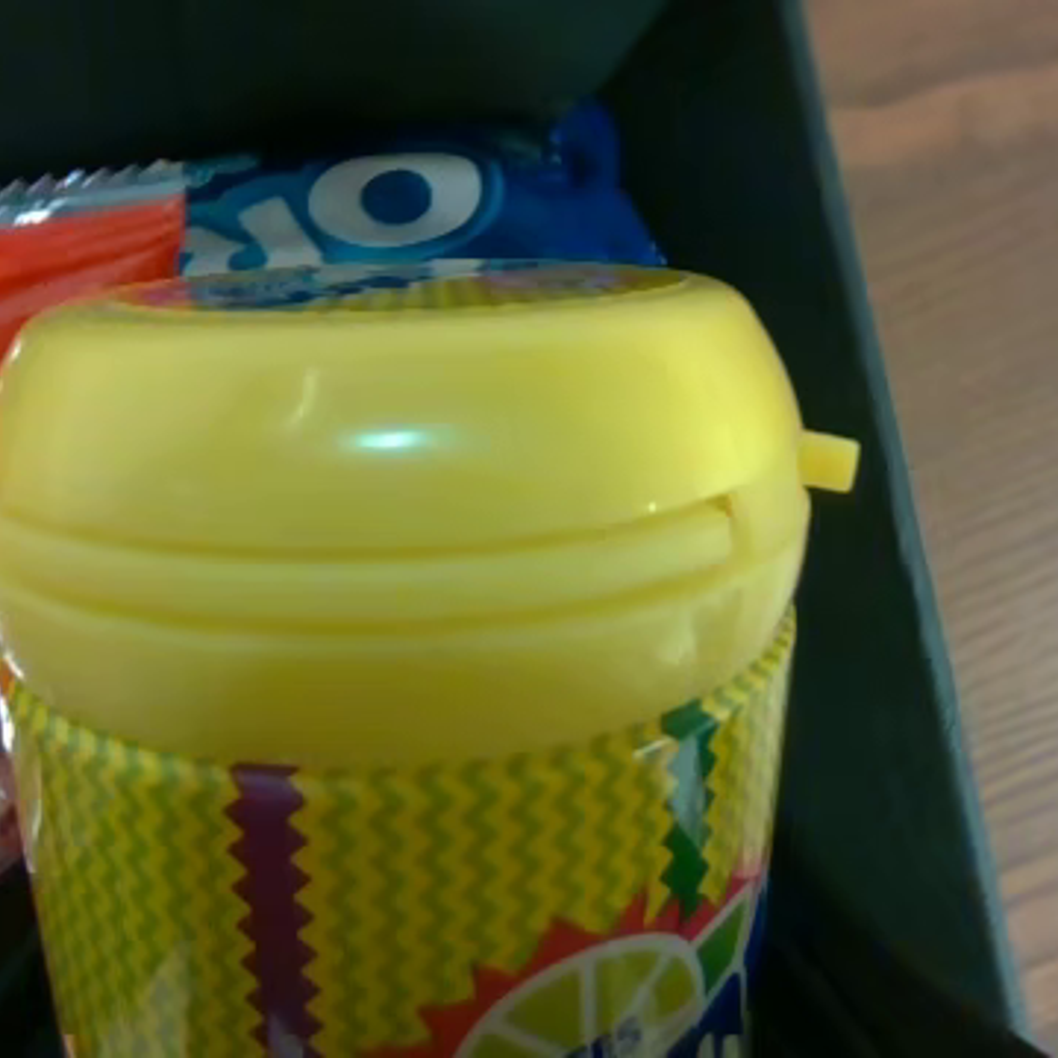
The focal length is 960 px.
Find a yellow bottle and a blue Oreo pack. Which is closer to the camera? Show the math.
Yellow bottle: at (386, 504), depth ≈ 5.0 cm
Blue Oreo pack: at (477, 192), depth ≈ 15.6 cm
Depths: 5.0 < 15.6
Answer: yellow bottle
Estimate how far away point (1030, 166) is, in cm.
21.4
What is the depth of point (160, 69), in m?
0.131
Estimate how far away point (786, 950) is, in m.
0.069
